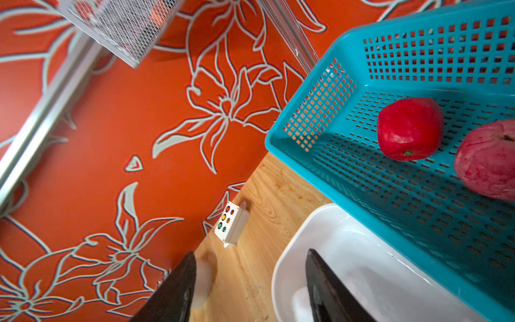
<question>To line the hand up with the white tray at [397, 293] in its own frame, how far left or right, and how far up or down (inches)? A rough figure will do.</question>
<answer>Shift 7 inches to the right and 5 inches down.</answer>
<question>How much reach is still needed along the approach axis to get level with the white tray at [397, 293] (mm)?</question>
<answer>Around 60 millimeters to go.</answer>
